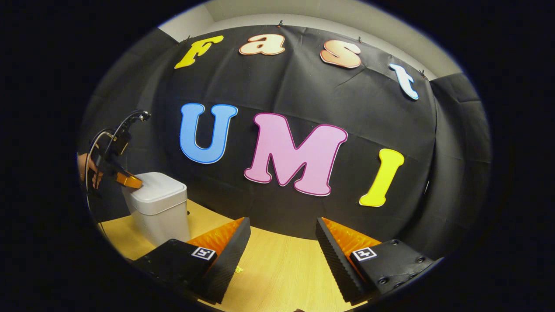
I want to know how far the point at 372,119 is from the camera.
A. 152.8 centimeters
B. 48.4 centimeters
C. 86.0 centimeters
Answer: B.
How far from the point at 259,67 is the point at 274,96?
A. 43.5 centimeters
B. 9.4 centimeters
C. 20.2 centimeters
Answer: C.
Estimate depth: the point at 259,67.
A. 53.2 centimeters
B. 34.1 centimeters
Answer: A.
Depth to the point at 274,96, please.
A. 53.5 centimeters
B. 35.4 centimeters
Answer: A.
